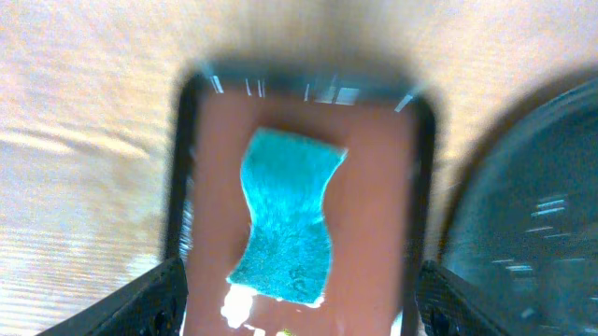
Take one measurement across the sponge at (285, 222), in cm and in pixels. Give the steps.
True span: about 12.1 cm
Opposite edges: (275, 298), (297, 134)
Span in the image = sqrt((297 - 275)^2 + (298 - 134)^2) = 165 px
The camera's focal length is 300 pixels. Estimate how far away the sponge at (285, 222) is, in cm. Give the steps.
Depth = focal length * true span / span in the image = 300 * 12.1 / 165 = 22.0 cm
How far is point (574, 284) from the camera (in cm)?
25.7
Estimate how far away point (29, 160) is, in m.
0.247
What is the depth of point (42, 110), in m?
0.248
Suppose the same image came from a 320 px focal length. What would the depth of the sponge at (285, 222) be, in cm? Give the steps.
Depth = focal length * true span / span in the image = 320 * 12.1 / 165 = 23.5 cm
